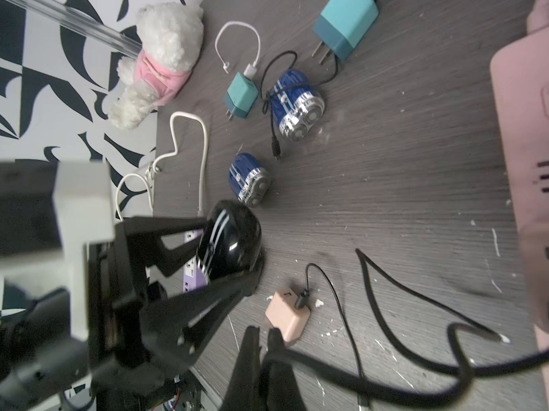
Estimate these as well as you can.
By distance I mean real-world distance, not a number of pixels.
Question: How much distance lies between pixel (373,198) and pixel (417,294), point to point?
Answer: Around 3.2 in, point to point.

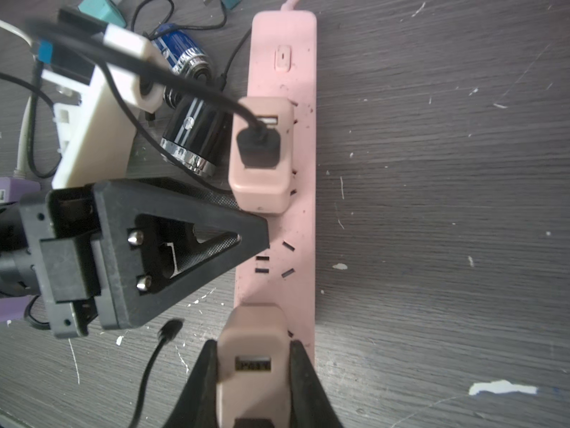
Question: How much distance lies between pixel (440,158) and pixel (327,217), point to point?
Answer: Around 3.3 in, point to point.

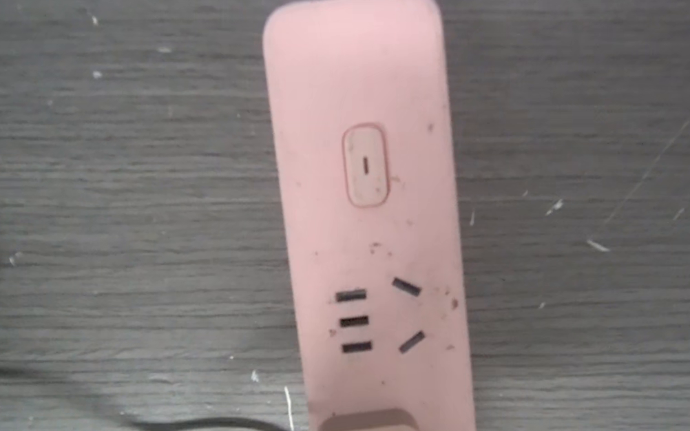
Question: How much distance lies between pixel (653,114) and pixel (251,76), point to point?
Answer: Around 4.8 in, point to point.

